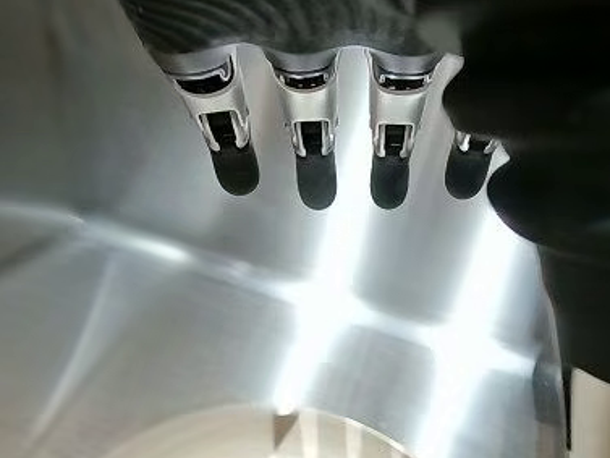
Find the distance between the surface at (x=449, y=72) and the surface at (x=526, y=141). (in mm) 155 mm
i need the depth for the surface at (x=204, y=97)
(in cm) 15.5 cm
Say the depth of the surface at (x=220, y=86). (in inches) 5.9 in
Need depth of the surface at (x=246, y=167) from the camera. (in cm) 19.2 cm
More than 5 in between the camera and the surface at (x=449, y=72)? yes
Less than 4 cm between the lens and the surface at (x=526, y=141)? no
